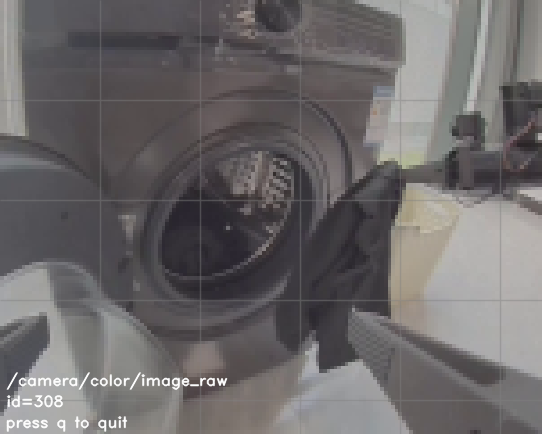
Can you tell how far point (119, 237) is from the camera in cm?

31.1

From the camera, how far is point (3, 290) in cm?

14.4

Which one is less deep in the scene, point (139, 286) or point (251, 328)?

point (139, 286)

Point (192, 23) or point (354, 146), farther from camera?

point (354, 146)

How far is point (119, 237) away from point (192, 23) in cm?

24.8

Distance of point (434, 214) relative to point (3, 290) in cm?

128.2

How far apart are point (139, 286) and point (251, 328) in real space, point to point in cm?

28.8

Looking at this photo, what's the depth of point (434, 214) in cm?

116.4

